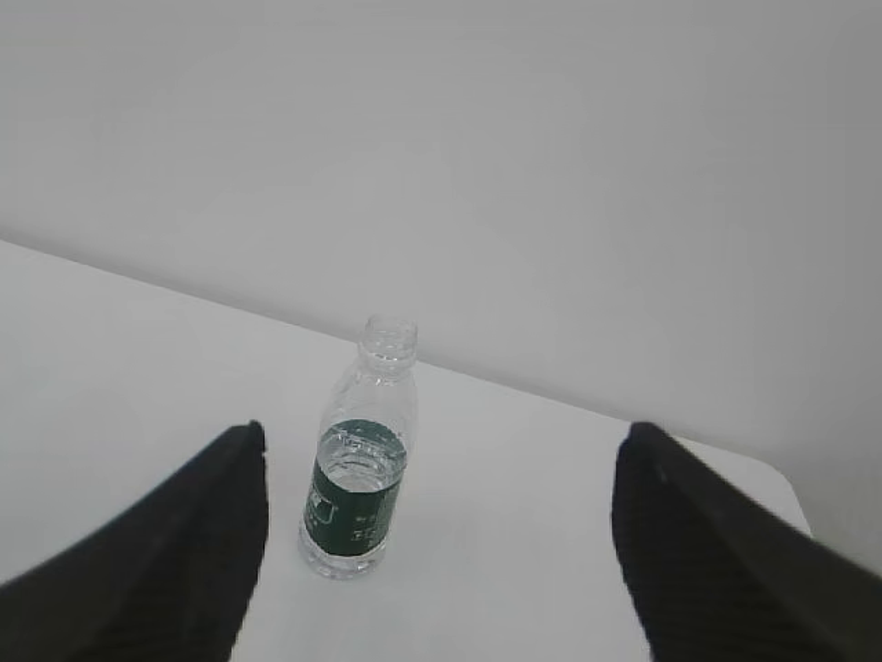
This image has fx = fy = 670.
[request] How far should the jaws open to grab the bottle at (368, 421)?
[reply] A gripper closing on the bottle at (368, 421) needs an opening of about 5.4 cm.
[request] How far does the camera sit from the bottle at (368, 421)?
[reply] In this image, the depth of the bottle at (368, 421) is roughly 38.6 cm.
